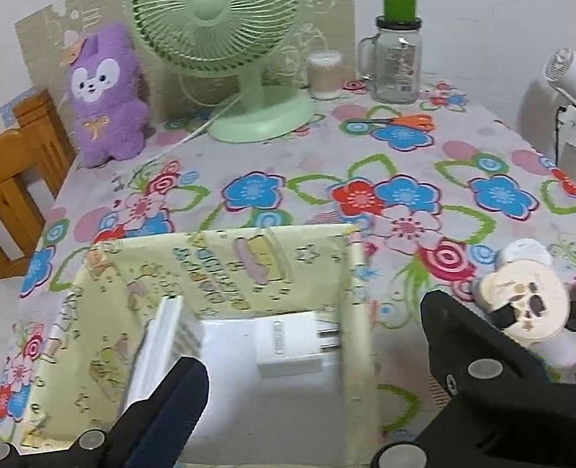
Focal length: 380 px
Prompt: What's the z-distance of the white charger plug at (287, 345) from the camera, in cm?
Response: 24.6 cm

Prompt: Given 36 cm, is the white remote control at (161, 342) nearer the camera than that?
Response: yes

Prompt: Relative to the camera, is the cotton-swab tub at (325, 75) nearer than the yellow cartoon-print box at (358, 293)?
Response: no

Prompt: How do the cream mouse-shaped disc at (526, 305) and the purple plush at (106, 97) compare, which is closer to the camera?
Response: the cream mouse-shaped disc

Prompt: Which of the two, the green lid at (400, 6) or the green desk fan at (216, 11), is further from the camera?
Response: the green lid

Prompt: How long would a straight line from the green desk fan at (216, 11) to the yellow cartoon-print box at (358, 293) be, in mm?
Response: 348 mm

